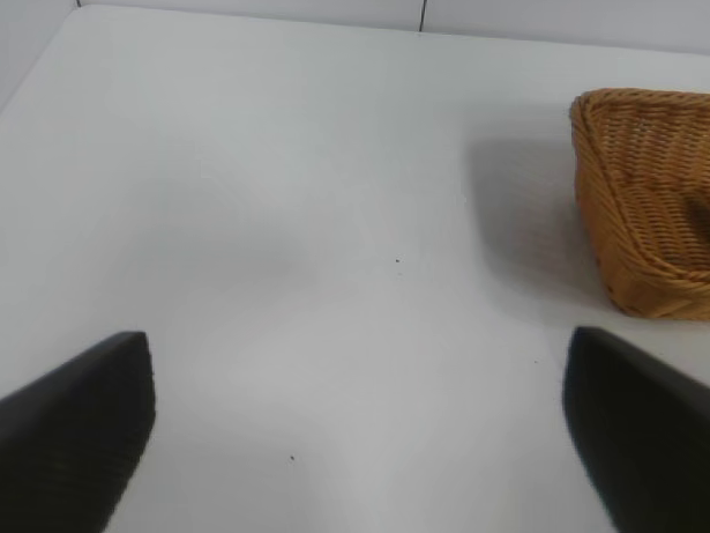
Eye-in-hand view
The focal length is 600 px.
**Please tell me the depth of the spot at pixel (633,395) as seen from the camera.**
9.9 cm

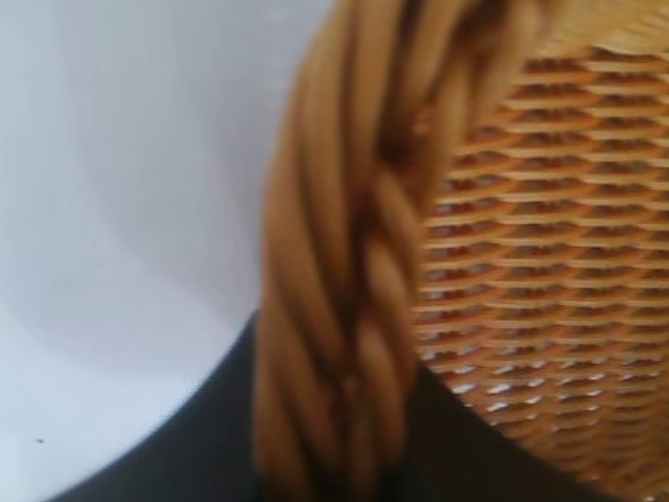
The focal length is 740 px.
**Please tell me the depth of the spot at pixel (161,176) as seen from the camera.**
18.9 cm

